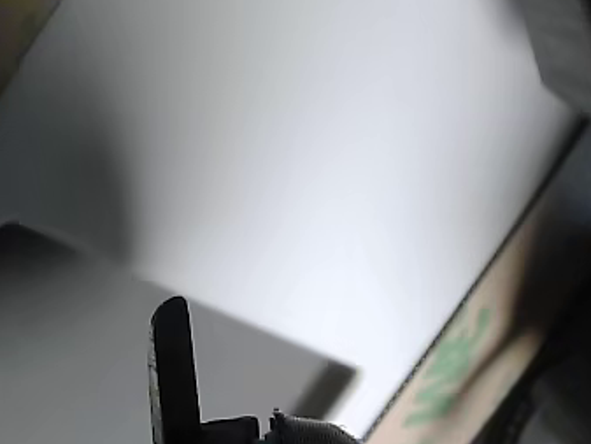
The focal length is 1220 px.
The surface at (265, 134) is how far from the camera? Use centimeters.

In this image, the depth of the surface at (265, 134) is roughly 14.9 centimeters.

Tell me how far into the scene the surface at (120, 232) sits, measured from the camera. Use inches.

The depth of the surface at (120, 232) is 5.6 inches.

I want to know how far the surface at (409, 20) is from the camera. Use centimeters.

The distance from the camera to the surface at (409, 20) is 15.6 centimeters.

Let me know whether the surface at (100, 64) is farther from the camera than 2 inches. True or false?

true

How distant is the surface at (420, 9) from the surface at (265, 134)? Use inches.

Measured in 3D, the distance from the surface at (265, 134) to the surface at (420, 9) is 1.1 inches.

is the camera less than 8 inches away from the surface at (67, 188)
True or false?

true

